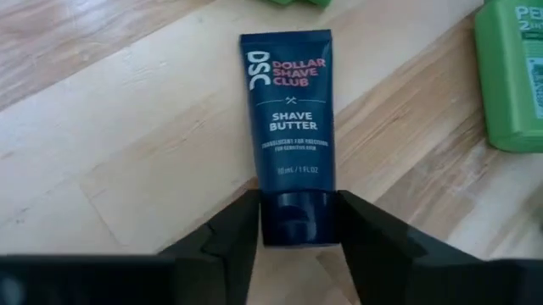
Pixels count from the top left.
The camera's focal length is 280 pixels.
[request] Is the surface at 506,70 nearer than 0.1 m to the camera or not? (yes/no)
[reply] No
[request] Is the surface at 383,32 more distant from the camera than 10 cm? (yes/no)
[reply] Yes
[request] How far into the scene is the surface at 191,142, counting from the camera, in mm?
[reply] I'd say 126 mm.
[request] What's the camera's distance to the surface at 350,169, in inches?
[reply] Roughly 5.3 in from the viewpoint.
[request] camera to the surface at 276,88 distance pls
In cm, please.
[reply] The camera is 11.6 cm from the surface at 276,88.
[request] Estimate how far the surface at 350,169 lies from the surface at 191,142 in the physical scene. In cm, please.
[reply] About 7.7 cm.
